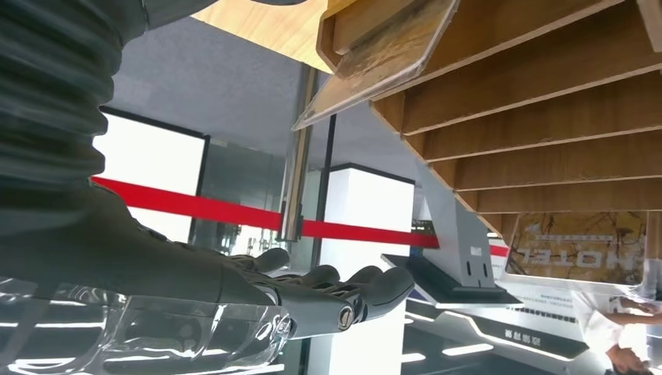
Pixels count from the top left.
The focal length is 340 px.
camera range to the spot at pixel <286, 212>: 33 in
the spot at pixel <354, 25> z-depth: 5 in
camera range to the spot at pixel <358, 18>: 5 in
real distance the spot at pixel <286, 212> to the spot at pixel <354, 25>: 28 in
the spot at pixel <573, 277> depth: 6 in
